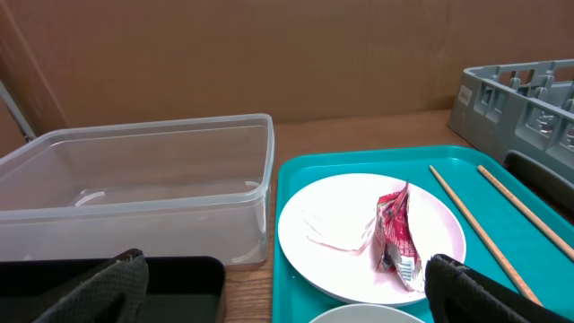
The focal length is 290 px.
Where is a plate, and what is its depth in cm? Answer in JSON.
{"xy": [341, 264], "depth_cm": 28.4}
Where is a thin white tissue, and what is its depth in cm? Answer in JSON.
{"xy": [334, 228], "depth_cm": 32.5}
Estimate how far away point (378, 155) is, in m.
0.441
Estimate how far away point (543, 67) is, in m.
0.502
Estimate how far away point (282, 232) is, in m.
0.301
